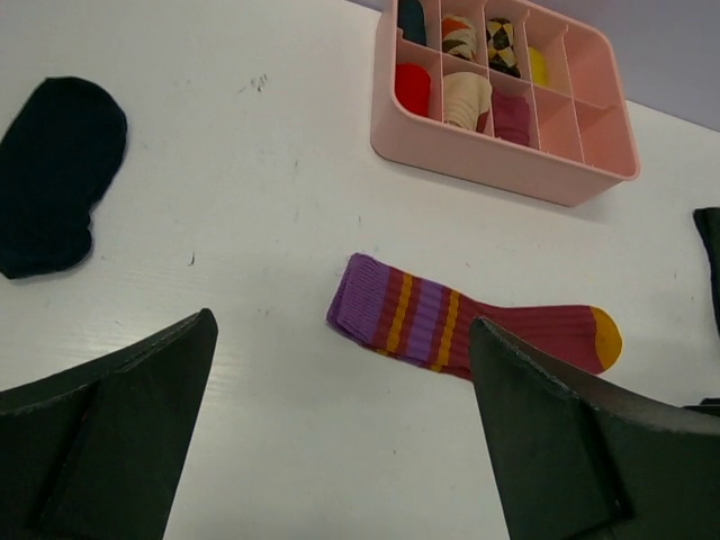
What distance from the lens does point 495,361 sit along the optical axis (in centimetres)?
12.1

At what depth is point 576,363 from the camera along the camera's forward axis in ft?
1.534

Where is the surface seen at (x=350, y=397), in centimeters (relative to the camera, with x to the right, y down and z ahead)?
(-0.7, 10.9, 38.5)

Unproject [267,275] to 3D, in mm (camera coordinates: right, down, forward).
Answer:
(-83, 2, 400)

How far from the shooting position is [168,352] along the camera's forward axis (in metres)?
0.113

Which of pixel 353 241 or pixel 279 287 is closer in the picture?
pixel 279 287

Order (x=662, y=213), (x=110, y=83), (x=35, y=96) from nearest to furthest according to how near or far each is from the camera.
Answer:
1. (x=35, y=96)
2. (x=110, y=83)
3. (x=662, y=213)

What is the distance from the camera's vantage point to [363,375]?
39.6cm

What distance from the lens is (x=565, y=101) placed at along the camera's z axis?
20.61 inches

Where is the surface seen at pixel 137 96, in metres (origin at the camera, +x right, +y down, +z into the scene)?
(-0.212, -0.170, 0.420)

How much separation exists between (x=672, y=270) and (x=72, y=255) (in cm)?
68.0

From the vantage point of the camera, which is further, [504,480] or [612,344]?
[612,344]

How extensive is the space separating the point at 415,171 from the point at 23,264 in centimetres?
37.4

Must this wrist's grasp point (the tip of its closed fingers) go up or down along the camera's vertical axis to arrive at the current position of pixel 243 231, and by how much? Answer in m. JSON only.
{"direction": "up", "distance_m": 0.056}

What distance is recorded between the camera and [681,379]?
514 millimetres

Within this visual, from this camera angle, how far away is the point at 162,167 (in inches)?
15.88

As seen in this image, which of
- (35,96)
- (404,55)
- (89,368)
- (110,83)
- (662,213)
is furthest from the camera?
(662,213)

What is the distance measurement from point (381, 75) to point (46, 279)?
1.191ft

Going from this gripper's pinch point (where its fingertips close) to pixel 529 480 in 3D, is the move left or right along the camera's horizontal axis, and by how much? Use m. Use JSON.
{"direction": "right", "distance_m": 0.044}

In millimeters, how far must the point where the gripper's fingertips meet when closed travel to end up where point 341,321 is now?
244

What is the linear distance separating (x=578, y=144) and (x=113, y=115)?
1.592 feet

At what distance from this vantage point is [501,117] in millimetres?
486

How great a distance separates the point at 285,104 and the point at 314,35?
11.5cm

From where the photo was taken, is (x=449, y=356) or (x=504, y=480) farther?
(x=449, y=356)

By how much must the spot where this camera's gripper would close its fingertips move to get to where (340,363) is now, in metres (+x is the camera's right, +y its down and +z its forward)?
(-0.010, 0.063, 0.244)

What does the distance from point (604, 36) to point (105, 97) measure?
0.593 m

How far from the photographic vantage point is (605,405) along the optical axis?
0.251ft
